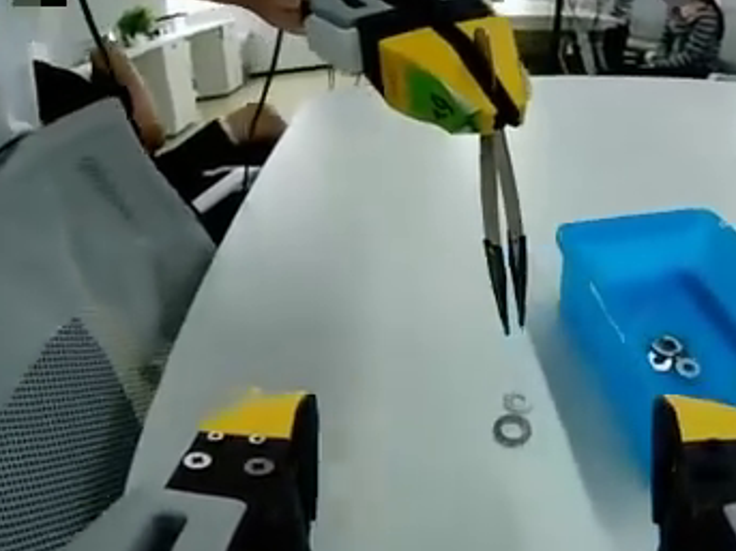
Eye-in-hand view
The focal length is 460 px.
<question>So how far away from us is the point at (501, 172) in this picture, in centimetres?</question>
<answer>Looks like 14.2 centimetres.</answer>
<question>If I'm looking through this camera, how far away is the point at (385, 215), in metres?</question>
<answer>Its depth is about 0.396 metres.</answer>
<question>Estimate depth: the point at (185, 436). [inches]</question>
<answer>Approximately 9.1 inches.</answer>
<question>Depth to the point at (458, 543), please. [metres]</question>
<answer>I'd estimate 0.168 metres.</answer>
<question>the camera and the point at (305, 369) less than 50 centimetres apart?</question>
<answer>Yes.</answer>
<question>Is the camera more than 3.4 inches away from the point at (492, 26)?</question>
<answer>Yes.</answer>
